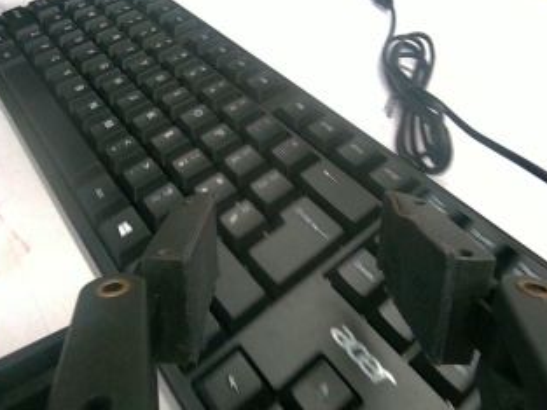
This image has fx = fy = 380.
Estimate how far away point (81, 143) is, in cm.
18.1
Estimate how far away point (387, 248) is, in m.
0.098
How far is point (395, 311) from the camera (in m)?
0.124
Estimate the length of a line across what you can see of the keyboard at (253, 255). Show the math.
True span ≈ 13.0 cm
Endpoints: (166, 380), (347, 122)
Span in pixels = sqrt((347 - 166)^2 + (380 - 122)^2) = 315 px
